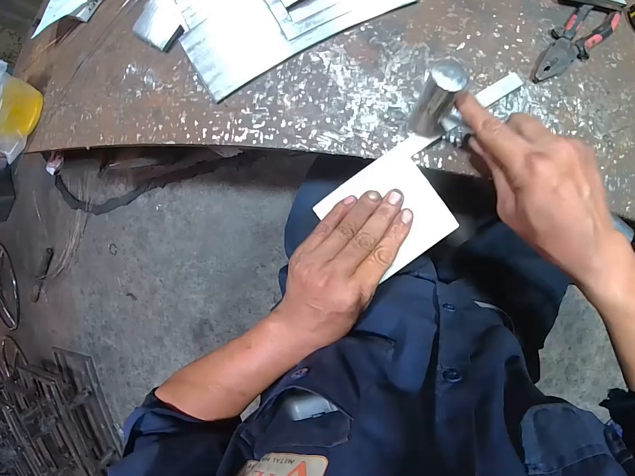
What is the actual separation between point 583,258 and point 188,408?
0.40 m

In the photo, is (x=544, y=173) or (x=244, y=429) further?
(x=244, y=429)

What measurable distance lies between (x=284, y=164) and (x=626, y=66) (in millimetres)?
898

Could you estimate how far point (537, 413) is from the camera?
193 millimetres

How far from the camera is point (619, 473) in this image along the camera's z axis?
11.3cm

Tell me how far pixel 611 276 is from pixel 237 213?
1.01 m

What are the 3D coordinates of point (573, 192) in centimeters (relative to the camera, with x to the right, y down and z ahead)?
(16.0, -3.3, 16.9)

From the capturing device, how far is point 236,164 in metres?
1.04

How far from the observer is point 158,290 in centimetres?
115.4

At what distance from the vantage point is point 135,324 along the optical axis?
120.4 cm

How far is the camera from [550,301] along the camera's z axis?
0.44 m

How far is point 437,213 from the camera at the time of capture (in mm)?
292

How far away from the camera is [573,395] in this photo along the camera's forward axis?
855mm

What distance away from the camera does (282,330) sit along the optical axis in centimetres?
32.2

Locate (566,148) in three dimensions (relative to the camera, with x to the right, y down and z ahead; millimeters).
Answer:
(155, -63, 169)

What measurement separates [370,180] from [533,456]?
26.6cm

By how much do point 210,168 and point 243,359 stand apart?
85.0cm

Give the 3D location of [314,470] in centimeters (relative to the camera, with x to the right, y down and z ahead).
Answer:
(-1.0, 15.3, 18.9)

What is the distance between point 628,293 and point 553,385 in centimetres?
103.3
